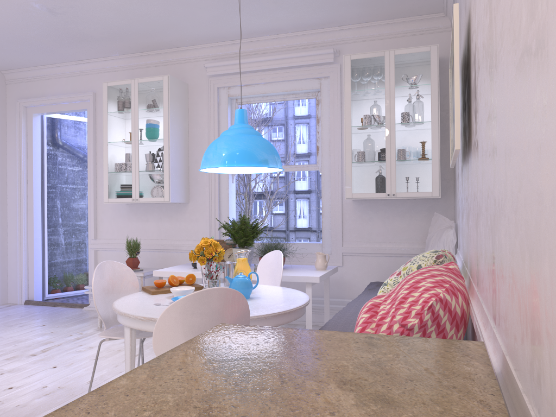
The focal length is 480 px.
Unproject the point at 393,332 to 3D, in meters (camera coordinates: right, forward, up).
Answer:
(0.46, 1.91, -0.49)

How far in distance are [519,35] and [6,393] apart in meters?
3.41

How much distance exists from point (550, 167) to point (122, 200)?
490 cm

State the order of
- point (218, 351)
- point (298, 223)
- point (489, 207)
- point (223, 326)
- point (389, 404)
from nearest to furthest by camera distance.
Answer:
point (389, 404) → point (218, 351) → point (223, 326) → point (489, 207) → point (298, 223)

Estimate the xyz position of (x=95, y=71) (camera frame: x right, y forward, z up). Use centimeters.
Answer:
(-216, 568, 161)

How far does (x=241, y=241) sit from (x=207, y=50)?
218 centimetres

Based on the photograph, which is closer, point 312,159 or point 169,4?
point 169,4

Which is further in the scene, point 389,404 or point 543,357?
point 389,404

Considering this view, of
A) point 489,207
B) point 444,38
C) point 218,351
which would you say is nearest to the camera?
point 218,351

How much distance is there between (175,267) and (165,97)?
1753mm

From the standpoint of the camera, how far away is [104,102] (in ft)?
17.0

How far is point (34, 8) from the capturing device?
4.22m

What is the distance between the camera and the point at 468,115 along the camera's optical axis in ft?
7.50

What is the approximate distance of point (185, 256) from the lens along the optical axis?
17.4 ft

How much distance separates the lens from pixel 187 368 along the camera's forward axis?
0.92 meters

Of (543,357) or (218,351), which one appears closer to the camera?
(543,357)

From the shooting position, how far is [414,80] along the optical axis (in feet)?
13.6

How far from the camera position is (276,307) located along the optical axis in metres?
2.57

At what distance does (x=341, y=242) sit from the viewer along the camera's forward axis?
15.5ft

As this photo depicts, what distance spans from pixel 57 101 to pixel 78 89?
0.32 metres

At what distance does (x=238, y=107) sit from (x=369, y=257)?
2.14 meters

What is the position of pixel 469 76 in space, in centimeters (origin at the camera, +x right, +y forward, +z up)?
(86, 218, 60)

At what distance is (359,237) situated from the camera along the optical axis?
470cm
